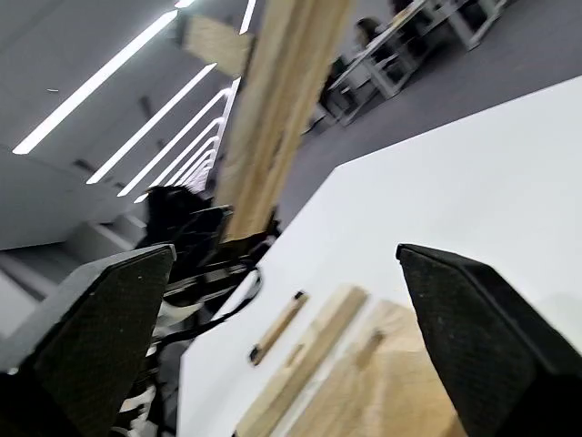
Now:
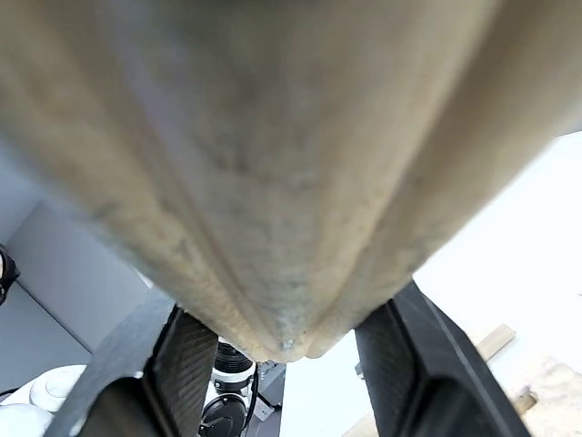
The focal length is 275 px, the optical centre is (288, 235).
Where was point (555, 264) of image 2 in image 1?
[386, 238]
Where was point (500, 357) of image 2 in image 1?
[353, 317]
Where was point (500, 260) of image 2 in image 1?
[351, 242]
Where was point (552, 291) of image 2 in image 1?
[385, 258]
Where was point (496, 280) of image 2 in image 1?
[349, 258]
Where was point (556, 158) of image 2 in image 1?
[385, 163]
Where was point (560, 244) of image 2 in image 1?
[388, 223]
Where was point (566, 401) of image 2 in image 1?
[396, 335]
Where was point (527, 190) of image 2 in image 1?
[367, 188]
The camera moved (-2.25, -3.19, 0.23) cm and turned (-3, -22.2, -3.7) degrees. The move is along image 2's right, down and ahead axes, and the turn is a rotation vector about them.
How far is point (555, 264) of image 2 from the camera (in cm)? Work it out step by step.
Same point in image 1: (386, 238)
Lens distortion: small
Without the rotation = (386, 238) rotated by (3, 22.2, 3.7) degrees = (534, 234)
Parallax in y = 234 − 264 = -30 px
Pixels from centre = 234 − 235 = -1 px
Depth = (focal length × move down − pixels from centre × move ahead) / parallax = (275 × (-3.19) − (-1) × 0.23) / (-30) = (-877.25 − (-0.23)) / (-30) = -877.02 / (-30) = 29.2 cm
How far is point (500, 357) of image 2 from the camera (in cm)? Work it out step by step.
Same point in image 1: (353, 317)
Lens distortion: small
Without the rotation = (353, 317) rotated by (3, 22.2, 3.7) degrees = (475, 324)
Parallax in y = 324 − 357 = -33 px
Pixels from centre = 324 − 235 = 89 px
Depth = (focal length × move down − pixels from centre × move ahead) / parallax = (275 × (-3.19) − 89 × 0.23) / (-33) = (-877.25 − 20.47) / (-33) = -897.72 / (-33) = 27.2 cm
